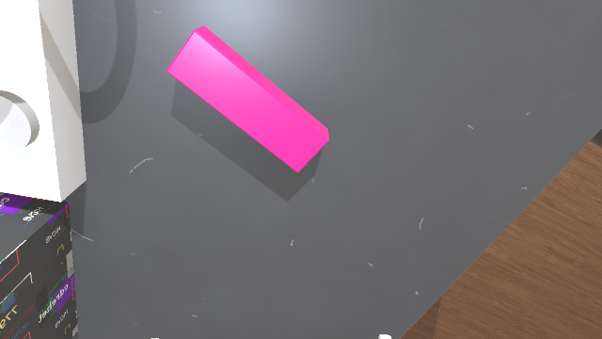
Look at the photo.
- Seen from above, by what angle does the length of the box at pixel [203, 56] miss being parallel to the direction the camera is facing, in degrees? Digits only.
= 53
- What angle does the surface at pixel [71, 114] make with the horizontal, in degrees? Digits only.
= 90
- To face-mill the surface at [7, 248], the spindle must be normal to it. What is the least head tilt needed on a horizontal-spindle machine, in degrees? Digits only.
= 0
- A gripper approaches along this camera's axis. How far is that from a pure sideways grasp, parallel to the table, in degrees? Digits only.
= 64
